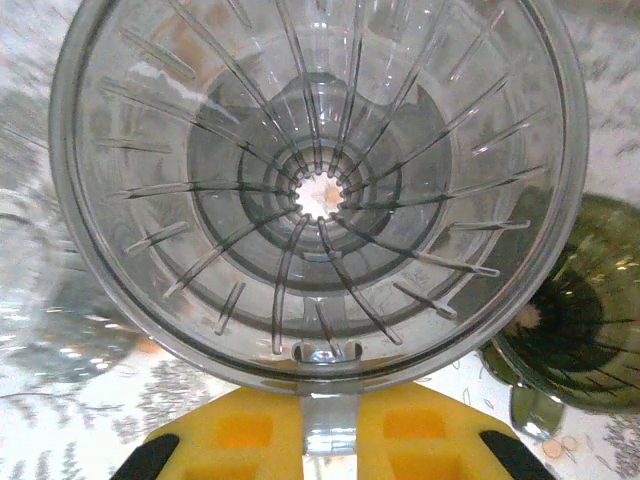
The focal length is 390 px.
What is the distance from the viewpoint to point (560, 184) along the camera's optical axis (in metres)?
0.078

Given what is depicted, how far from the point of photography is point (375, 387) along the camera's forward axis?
7.3 cm

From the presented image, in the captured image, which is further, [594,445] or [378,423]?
[594,445]

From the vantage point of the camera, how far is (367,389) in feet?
0.238

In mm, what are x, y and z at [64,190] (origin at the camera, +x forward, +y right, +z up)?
(79, -53, 10)

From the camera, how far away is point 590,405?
0.172m

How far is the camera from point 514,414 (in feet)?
0.801

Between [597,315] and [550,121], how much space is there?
7.04 inches

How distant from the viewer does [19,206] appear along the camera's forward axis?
13.08 inches

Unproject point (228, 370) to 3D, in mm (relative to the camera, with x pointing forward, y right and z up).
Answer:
(77, -19, -26)

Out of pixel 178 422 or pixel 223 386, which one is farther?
pixel 223 386

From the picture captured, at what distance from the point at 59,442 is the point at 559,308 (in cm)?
34.4

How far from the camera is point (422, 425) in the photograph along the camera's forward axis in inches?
2.83

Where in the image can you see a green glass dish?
(571, 341)

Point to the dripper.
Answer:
(318,190)

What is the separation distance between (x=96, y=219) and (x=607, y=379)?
0.222m

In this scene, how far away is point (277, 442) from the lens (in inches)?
2.48

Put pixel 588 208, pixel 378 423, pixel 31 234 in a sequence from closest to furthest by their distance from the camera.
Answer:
pixel 378 423 < pixel 588 208 < pixel 31 234

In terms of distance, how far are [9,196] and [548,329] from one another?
433 millimetres
